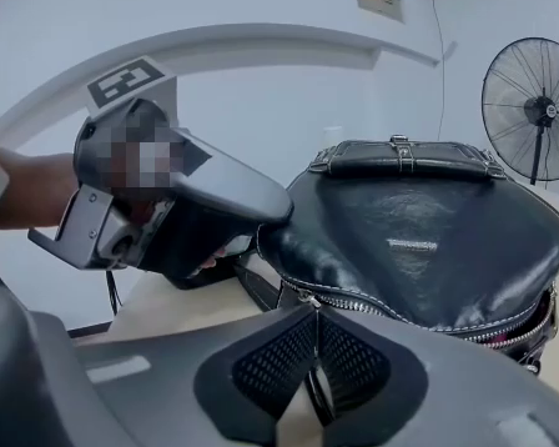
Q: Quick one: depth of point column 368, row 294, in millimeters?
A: ~84 mm.
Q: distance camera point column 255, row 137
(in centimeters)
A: ~97.2 cm.
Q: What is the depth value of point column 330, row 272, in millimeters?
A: ~102 mm.
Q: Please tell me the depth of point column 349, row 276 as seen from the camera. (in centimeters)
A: ~9.3 cm.
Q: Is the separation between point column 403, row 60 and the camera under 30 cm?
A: No.
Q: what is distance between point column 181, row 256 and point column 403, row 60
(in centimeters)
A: ~164.2 cm.
